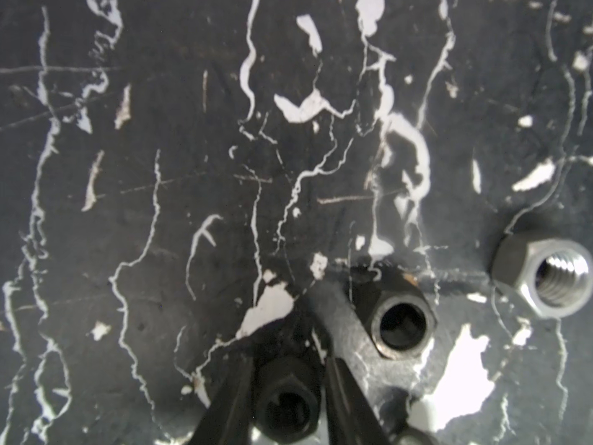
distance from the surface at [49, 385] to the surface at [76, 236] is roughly 4.9 cm
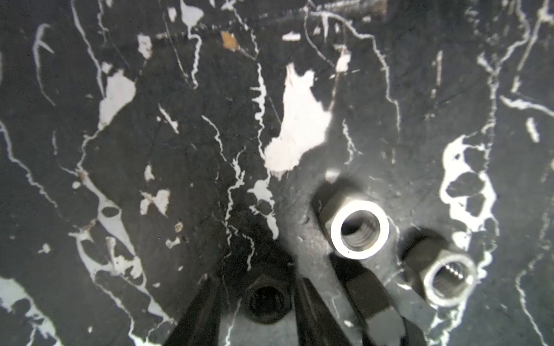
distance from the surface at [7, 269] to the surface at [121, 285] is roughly 4.9 cm
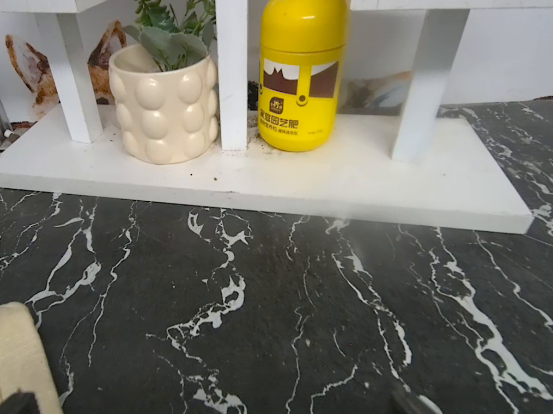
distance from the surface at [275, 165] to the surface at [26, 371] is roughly 23.5 cm
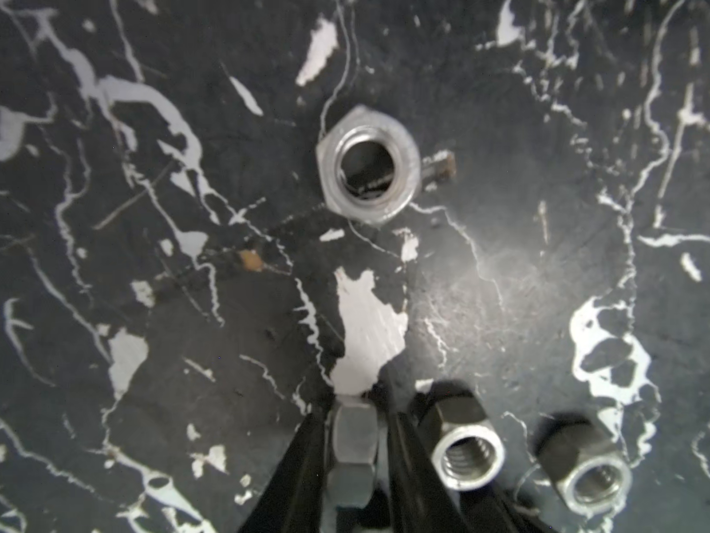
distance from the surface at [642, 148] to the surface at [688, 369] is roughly 7.5 cm
